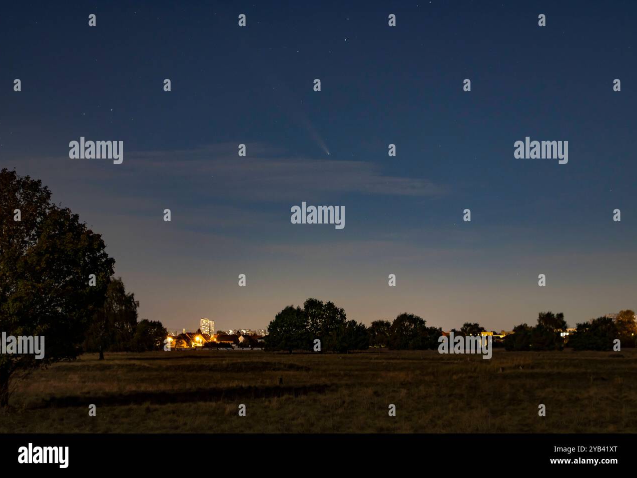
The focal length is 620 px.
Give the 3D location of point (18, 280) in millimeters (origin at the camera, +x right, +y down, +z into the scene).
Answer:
(-13266, 1824, 27265)

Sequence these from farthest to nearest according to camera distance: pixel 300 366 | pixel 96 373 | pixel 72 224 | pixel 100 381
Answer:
pixel 300 366
pixel 96 373
pixel 100 381
pixel 72 224

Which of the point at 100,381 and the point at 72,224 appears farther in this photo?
the point at 100,381

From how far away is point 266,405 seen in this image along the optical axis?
107ft

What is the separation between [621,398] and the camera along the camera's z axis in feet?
115

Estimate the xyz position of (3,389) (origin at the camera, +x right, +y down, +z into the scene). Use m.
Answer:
(-14.80, 7.07, 28.92)

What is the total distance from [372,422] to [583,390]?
65.4 feet

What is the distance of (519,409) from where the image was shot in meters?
30.8

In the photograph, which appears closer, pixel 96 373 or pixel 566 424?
pixel 566 424

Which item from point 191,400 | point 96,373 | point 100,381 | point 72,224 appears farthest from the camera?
point 96,373

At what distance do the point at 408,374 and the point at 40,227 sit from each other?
1444 inches

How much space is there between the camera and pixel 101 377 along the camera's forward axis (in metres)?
54.0

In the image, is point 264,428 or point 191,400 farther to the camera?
point 191,400

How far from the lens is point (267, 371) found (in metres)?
64.6

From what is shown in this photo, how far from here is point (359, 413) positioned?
29737 millimetres

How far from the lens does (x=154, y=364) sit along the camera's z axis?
7798cm

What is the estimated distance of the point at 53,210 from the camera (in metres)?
29.0

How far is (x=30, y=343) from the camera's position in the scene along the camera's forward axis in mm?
26719

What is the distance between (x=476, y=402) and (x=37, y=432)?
21913 millimetres

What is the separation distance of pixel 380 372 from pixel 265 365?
20.9 metres

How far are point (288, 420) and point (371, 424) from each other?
3720 millimetres

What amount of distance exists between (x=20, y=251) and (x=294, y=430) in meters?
14.8

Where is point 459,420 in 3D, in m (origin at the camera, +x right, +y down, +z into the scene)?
(6.23, 8.01, 27.26)
